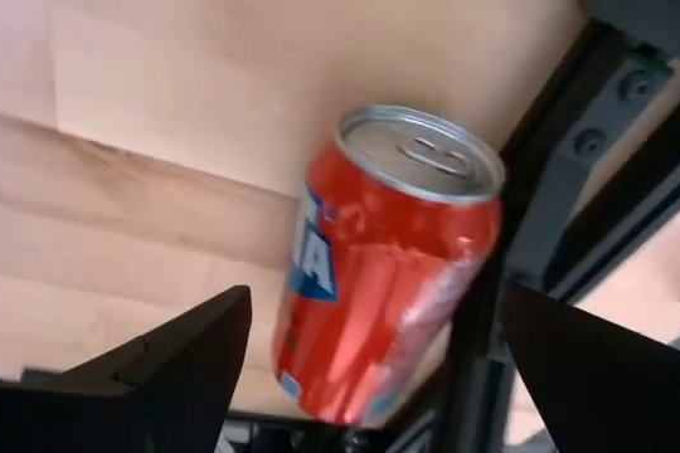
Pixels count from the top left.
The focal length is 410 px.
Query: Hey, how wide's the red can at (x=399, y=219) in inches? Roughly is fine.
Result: 2 in
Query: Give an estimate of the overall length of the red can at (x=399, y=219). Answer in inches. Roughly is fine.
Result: 5 in
